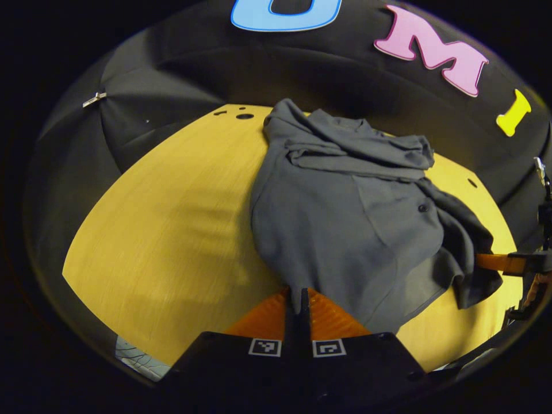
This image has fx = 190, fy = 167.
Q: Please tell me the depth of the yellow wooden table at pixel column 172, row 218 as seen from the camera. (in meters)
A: Roughly 0.222 meters
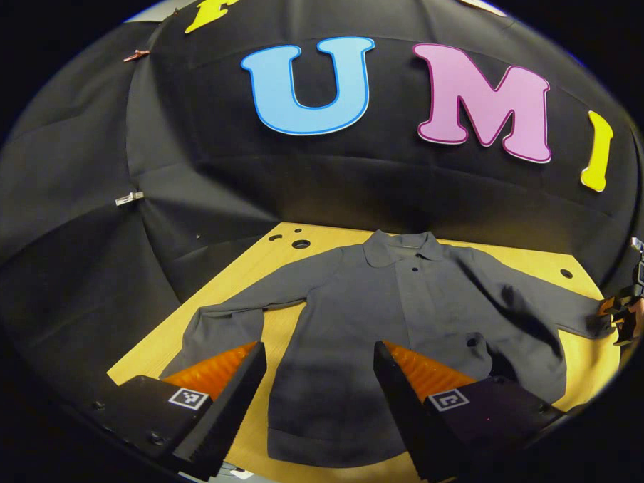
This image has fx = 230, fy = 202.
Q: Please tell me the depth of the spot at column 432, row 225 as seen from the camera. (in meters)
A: Roughly 0.579 meters
